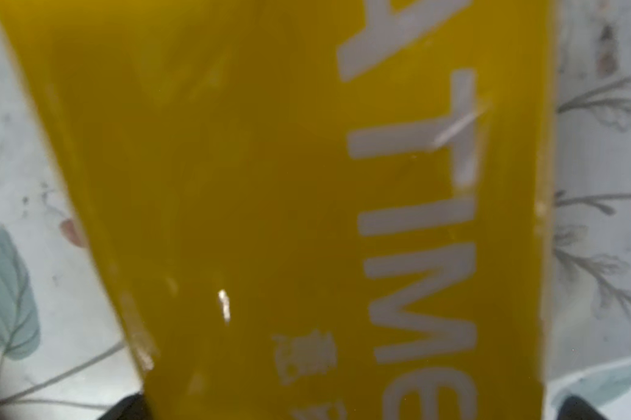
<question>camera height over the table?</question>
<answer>about 8.0 centimeters</answer>
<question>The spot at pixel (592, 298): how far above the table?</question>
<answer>about 0.0 centimeters</answer>
